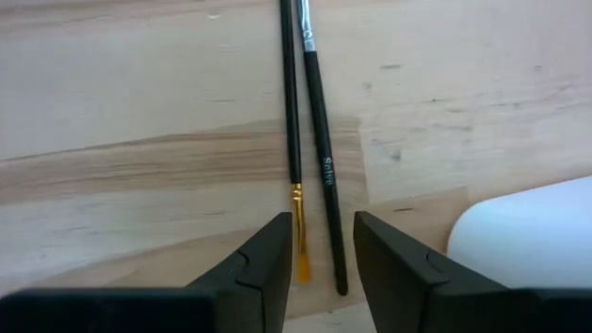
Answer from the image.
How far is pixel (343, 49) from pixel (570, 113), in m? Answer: 0.117 meters
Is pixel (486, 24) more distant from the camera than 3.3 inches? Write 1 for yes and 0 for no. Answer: 1
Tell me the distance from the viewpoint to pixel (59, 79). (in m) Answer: 0.115 meters
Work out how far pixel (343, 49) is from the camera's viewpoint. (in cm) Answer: 12.9 centimeters
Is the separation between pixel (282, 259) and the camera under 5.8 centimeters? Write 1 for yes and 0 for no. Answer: 0
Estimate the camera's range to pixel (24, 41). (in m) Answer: 0.113 meters
